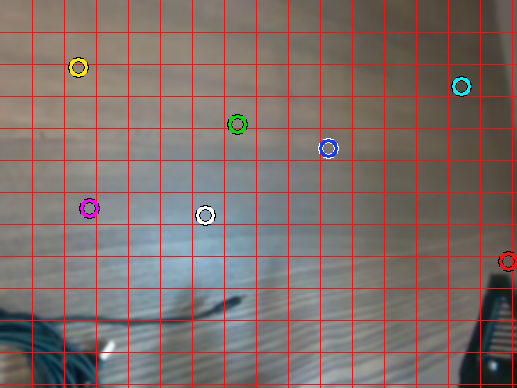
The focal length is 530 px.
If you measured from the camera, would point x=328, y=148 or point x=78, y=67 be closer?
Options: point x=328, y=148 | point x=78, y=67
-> point x=78, y=67
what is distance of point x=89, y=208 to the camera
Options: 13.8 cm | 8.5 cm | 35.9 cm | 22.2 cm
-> 35.9 cm
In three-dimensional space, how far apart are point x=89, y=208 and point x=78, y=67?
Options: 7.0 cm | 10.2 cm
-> 10.2 cm
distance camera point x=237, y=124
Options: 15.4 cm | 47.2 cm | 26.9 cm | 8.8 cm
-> 47.2 cm
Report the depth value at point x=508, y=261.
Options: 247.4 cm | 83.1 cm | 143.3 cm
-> 83.1 cm
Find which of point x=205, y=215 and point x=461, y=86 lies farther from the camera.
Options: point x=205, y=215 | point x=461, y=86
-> point x=461, y=86
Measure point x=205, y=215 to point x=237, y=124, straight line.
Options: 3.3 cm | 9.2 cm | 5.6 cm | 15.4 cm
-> 9.2 cm
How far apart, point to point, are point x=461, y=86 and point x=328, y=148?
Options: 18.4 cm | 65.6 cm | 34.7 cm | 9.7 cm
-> 34.7 cm
